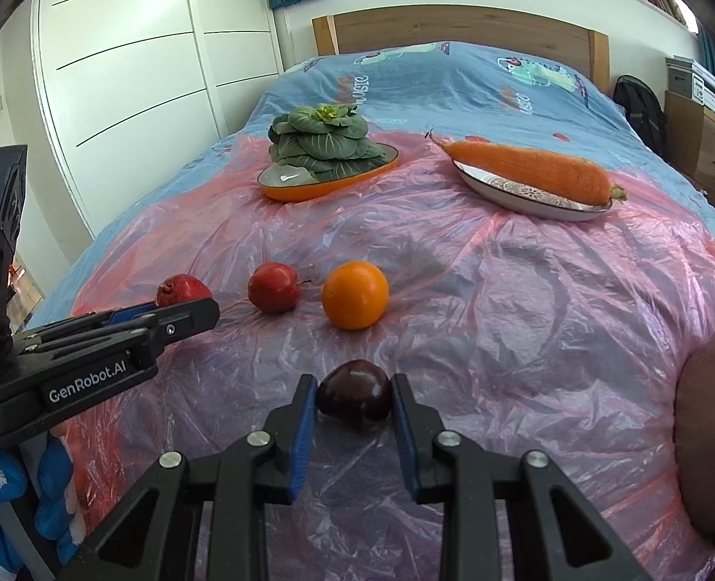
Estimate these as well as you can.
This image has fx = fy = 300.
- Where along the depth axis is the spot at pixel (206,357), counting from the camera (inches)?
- The spot at pixel (206,357) is at a depth of 6.4 in.
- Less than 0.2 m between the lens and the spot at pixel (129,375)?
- Yes.
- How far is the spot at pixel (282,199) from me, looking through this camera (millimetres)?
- The z-distance from the camera to the spot at pixel (282,199) is 295 mm.
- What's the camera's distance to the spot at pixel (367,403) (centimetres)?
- The camera is separated from the spot at pixel (367,403) by 10.6 cm.
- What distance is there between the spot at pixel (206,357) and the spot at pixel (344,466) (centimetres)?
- Measured point to point, the spot at pixel (206,357) and the spot at pixel (344,466) are 10.8 cm apart.
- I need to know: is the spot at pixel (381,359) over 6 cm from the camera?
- Yes.
